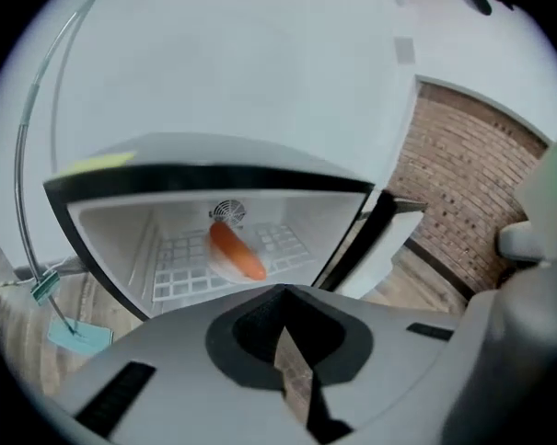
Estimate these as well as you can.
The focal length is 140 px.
how much further back is the point at (386,157) compared to the point at (195,188)
Measure in millimeters. Number only. 767
What's the camera's distance to the point at (366,295)? Measure in millimeters. Number only. 559
I'm trying to tell which is farther from the camera, the point at (239,272) or the point at (340,109). point at (340,109)
the point at (353,200) vs the point at (201,229), which is further away point at (201,229)
If you stretched a string from the point at (195,188) straight to the point at (239,272), how long would it be? Measure in millimeters. Number only. 216
